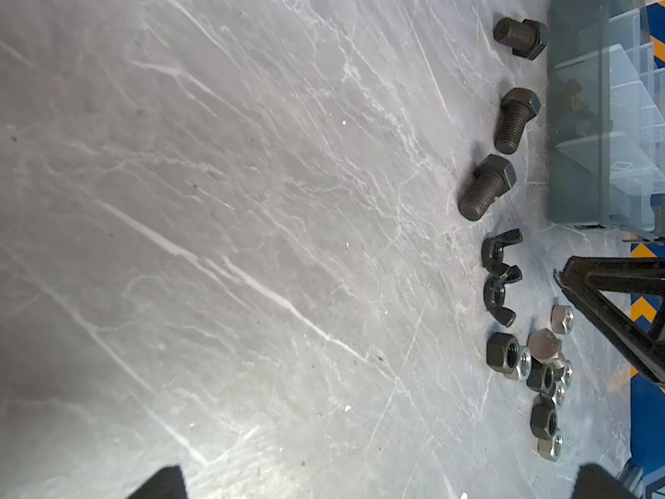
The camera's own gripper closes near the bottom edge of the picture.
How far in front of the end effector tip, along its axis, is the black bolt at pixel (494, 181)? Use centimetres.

Approx. 18.5 cm.

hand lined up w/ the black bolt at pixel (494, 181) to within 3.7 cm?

No.

